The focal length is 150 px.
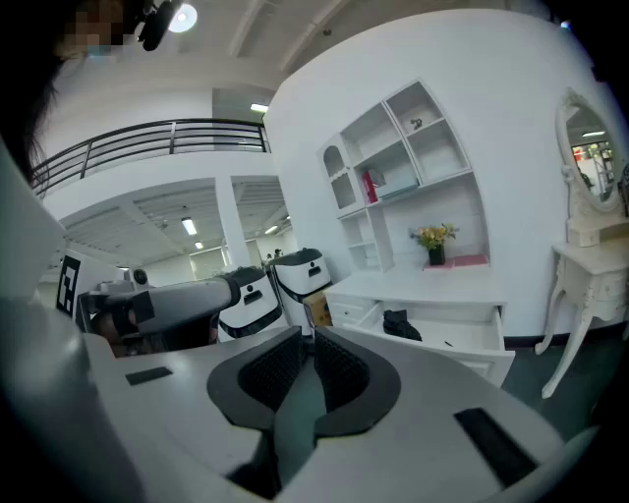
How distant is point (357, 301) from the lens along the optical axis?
79.1 centimetres

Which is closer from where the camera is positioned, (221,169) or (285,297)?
(285,297)

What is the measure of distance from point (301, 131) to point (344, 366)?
6.716 ft

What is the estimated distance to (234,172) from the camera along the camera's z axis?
1.656 meters

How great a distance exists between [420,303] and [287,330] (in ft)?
2.107

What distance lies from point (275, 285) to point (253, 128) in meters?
2.605

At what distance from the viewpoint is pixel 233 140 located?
183.5 cm

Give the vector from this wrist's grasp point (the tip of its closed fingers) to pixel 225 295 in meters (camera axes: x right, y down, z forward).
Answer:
(-0.061, -0.020, -0.006)

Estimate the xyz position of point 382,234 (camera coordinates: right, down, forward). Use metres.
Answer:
(0.509, -0.134, 1.044)

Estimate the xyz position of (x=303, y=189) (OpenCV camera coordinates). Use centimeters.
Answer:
(-13.7, -76.3, 170.6)

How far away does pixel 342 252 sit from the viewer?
1.518 m

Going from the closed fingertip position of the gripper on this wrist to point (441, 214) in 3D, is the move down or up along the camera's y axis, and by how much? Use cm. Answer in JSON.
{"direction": "up", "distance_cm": 29.6}

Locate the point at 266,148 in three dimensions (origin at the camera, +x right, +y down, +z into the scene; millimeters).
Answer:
(-792, -1719, 2110)

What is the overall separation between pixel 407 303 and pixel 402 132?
912mm

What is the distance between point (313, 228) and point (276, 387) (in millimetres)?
1735

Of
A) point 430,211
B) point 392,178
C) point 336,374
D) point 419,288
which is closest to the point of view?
point 336,374

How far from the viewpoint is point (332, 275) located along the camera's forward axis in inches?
67.07

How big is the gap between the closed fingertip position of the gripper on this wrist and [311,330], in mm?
1255

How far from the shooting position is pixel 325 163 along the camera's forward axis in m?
1.095

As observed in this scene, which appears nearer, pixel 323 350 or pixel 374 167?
pixel 323 350

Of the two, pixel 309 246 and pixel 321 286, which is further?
pixel 309 246

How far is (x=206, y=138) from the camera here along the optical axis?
1.597 metres

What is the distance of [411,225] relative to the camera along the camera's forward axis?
0.949m

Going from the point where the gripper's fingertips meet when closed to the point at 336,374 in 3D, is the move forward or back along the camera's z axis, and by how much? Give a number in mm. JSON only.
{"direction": "back", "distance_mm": 30}

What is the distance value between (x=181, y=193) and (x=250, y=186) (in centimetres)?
108.6

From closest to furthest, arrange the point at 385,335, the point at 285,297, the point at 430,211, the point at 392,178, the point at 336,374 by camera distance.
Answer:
the point at 336,374, the point at 385,335, the point at 430,211, the point at 392,178, the point at 285,297

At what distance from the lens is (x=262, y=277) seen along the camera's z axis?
1.166m
